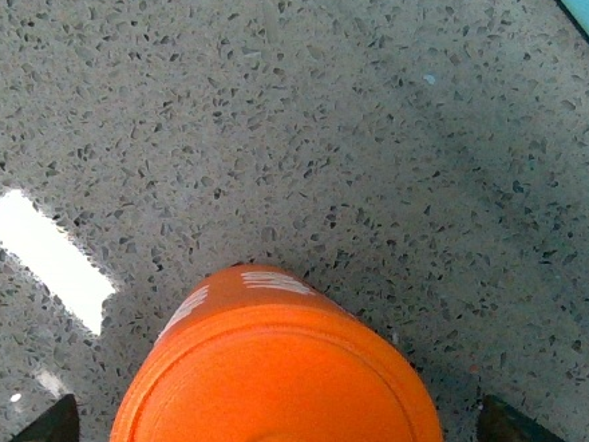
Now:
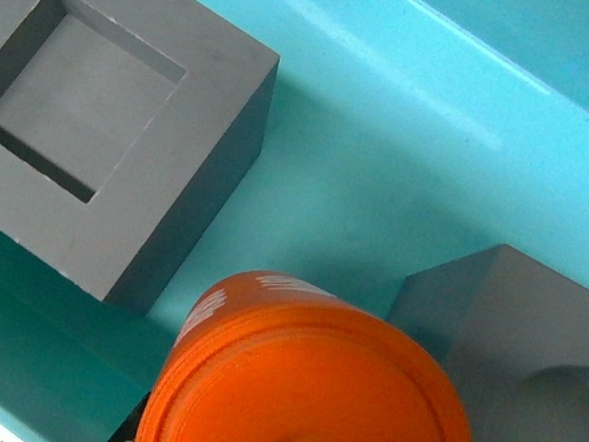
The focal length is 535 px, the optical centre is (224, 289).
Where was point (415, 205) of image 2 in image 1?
out of view
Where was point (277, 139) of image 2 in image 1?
out of view
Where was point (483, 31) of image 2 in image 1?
out of view
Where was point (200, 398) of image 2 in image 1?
moved
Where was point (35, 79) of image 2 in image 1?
out of view
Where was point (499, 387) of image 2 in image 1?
out of view
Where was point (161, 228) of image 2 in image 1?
out of view
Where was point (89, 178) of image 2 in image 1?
out of view
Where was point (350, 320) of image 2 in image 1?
moved
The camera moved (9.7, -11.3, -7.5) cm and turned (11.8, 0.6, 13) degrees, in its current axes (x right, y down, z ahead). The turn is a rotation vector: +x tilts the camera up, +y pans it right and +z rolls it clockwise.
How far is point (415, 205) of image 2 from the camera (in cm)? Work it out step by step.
Match in image 1: out of view, so can't triangulate
Estimated depth ~ 23.4 cm
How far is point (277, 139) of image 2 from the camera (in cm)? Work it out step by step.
Match in image 1: out of view, so can't triangulate
Estimated depth ~ 23.7 cm
